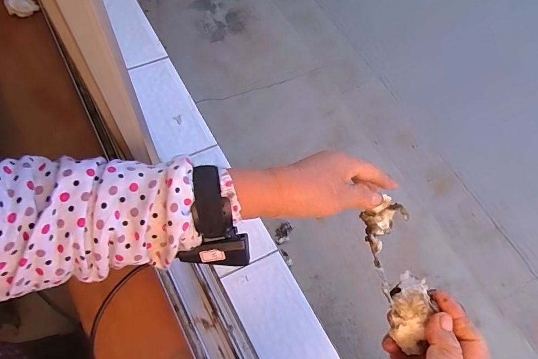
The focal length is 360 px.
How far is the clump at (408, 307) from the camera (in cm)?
30.6
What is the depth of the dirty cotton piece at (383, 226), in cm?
37.4
